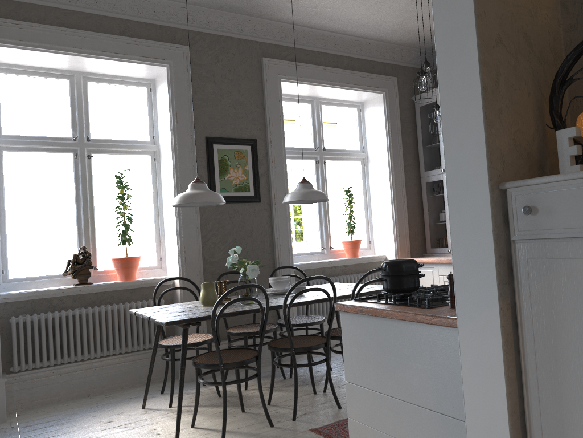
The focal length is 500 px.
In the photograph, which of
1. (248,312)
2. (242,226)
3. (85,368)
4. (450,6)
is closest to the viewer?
(450,6)

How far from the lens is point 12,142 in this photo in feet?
13.5

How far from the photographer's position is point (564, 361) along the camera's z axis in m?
1.41

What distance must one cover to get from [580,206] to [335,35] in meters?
4.46

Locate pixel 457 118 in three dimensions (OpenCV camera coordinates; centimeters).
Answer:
(47, -33, 164)

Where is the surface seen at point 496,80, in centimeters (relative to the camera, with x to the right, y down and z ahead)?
(58, -44, 160)

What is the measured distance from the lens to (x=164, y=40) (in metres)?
4.49

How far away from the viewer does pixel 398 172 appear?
5846 millimetres

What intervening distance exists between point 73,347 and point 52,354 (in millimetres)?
154

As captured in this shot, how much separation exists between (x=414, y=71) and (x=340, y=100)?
39.8 inches

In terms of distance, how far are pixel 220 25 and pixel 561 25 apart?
11.9 feet

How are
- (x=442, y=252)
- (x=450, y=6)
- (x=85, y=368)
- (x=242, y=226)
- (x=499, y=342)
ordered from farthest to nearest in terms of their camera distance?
1. (x=442, y=252)
2. (x=242, y=226)
3. (x=85, y=368)
4. (x=450, y=6)
5. (x=499, y=342)

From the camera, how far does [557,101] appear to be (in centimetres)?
165

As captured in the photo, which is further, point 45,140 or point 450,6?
point 45,140

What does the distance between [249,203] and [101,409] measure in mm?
2128

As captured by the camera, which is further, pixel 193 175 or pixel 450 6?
pixel 193 175

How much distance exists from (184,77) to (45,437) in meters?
3.02

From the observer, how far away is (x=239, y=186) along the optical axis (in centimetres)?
478

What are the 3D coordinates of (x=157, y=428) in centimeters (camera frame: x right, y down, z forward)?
(-101, 136, 327)

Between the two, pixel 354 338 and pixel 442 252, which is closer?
pixel 354 338

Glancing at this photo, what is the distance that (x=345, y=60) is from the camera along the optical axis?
558 cm

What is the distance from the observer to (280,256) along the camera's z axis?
494 cm

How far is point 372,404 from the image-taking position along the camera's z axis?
2.16 metres
